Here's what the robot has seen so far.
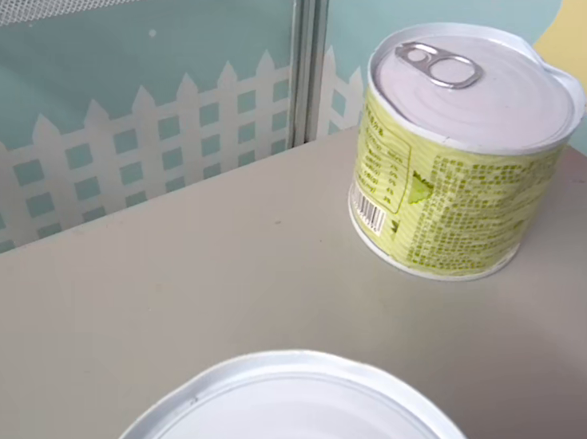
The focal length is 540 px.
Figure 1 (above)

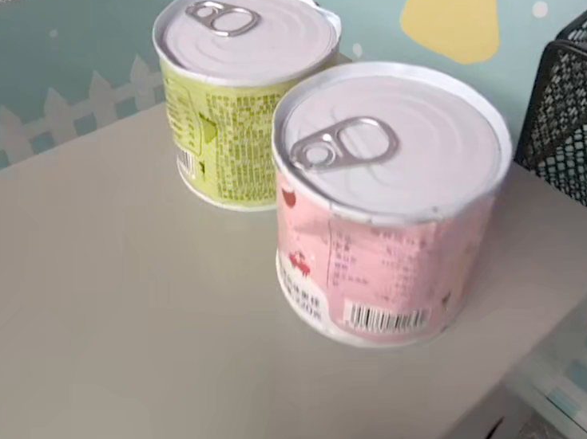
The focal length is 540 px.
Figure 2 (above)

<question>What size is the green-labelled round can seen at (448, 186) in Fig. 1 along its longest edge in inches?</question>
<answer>Looks like 3.8 inches.</answer>
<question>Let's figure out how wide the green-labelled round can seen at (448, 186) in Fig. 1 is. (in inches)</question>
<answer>My estimate is 2.7 inches.</answer>
